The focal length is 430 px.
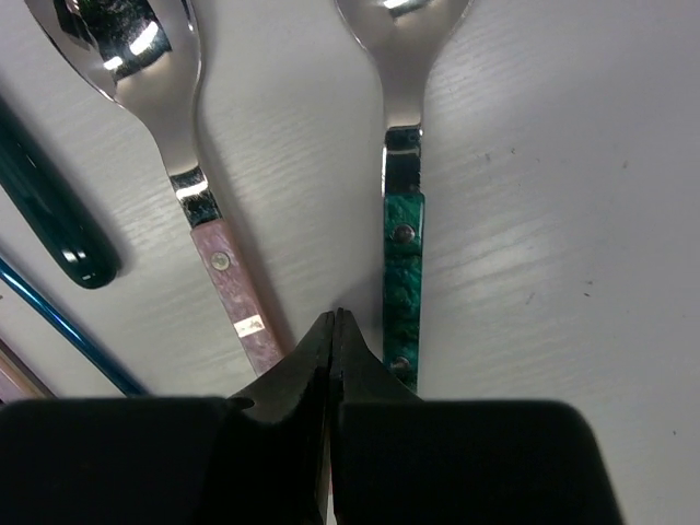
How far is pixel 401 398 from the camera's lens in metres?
0.08

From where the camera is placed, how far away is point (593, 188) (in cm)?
13.3

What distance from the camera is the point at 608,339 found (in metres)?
0.15

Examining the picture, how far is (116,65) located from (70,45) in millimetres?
12

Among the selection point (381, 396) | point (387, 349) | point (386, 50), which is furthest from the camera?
point (387, 349)

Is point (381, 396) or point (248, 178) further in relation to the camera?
point (248, 178)

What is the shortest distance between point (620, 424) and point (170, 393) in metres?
0.17

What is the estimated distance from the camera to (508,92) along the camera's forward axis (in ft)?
0.41

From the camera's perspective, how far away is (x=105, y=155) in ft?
0.46

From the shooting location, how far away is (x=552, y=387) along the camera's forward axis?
15.6cm

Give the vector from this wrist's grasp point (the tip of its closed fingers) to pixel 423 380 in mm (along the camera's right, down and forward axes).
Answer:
(31, 23, 9)

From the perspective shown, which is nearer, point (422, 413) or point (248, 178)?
point (422, 413)

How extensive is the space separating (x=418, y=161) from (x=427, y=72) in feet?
0.08

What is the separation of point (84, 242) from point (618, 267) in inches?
6.91

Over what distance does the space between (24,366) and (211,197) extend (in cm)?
10.8

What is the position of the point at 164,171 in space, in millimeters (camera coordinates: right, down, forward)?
(-61, -31, 139)

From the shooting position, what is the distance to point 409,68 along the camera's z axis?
0.396ft

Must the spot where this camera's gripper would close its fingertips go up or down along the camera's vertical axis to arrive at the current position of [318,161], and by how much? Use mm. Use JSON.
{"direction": "up", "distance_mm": 52}

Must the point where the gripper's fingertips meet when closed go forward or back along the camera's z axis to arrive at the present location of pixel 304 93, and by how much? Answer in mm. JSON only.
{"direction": "back", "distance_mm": 20}

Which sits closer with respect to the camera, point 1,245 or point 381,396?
point 381,396

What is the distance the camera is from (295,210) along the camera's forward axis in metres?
0.14

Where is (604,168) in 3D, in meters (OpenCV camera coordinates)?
(0.077, -0.030, 0.131)

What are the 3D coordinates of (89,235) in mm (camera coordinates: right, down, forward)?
(-87, -10, 142)

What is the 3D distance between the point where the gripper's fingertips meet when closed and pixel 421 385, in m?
0.04

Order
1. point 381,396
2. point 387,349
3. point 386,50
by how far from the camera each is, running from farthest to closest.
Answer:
1. point 387,349
2. point 386,50
3. point 381,396

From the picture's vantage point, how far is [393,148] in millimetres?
128

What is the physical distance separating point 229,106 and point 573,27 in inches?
4.02
